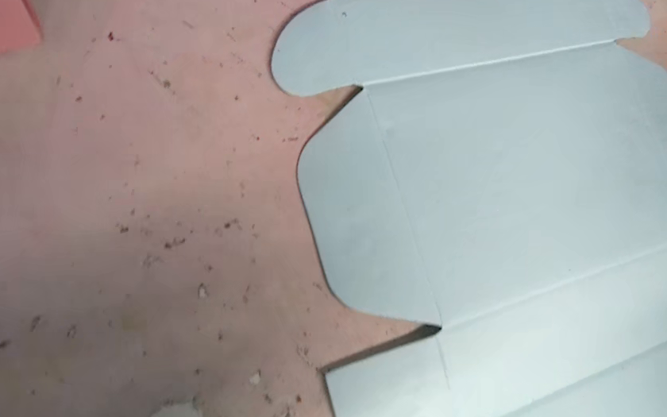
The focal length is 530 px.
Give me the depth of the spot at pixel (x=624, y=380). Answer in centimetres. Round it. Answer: 22cm
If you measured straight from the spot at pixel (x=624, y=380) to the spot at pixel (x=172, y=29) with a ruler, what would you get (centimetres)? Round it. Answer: 24cm
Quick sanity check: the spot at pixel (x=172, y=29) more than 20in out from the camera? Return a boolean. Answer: false
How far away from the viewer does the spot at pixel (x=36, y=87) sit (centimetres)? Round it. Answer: 22cm
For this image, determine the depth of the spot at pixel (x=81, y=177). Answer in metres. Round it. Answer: 0.21m
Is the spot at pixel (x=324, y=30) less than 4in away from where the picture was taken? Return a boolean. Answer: false
